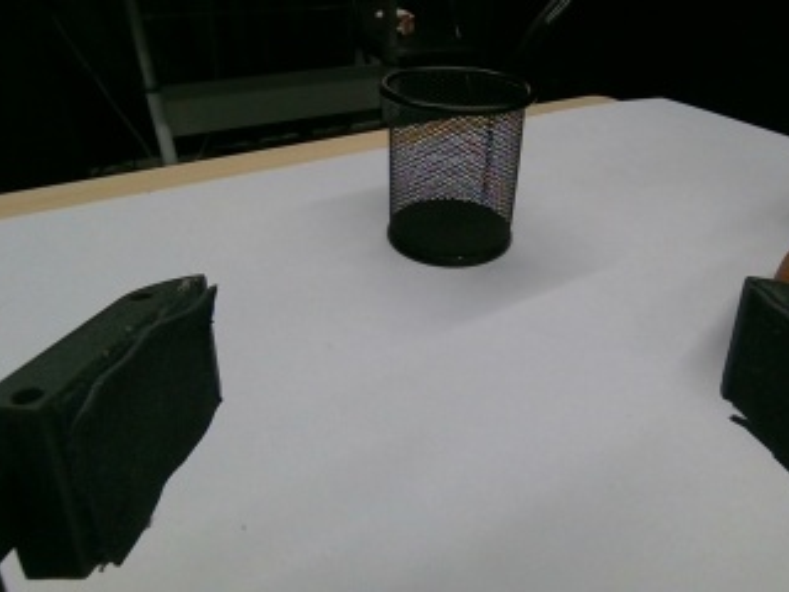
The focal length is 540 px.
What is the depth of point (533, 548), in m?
0.18
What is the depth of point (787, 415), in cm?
7.9
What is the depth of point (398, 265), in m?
0.33
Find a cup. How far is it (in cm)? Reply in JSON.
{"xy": [435, 213], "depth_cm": 31.2}
